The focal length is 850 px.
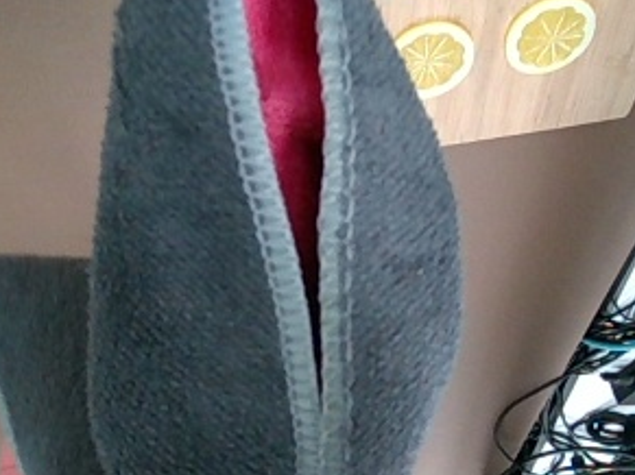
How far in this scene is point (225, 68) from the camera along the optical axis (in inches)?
5.93

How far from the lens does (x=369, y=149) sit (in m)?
0.153

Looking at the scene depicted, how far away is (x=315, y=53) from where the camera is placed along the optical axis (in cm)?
15.7

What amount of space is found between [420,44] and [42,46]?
0.749 ft

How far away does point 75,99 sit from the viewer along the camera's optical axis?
1.765 ft

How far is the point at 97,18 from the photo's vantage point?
1.630ft

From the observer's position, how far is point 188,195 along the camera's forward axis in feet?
0.507

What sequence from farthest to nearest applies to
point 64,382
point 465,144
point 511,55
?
1. point 465,144
2. point 511,55
3. point 64,382

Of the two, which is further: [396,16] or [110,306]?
[396,16]

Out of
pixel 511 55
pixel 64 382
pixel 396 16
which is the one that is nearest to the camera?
pixel 64 382

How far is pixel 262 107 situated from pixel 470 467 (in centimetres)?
111.6

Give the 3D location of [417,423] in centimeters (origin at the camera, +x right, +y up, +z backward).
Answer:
(1.9, -3.5, -15.7)

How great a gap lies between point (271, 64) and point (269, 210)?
0.028 metres

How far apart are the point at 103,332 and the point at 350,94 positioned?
6.4 centimetres

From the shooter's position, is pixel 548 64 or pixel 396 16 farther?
pixel 548 64

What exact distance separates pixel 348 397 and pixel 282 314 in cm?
1.9

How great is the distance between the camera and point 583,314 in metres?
0.882

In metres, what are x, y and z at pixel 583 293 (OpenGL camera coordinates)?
(0.265, -0.057, -0.848)

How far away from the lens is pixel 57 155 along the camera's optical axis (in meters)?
0.571

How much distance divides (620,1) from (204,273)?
0.477 metres

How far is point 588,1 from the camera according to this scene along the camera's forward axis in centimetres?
54.9

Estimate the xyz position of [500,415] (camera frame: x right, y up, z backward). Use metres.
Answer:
(0.233, -0.226, -1.058)

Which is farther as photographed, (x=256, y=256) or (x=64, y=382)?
(x=64, y=382)
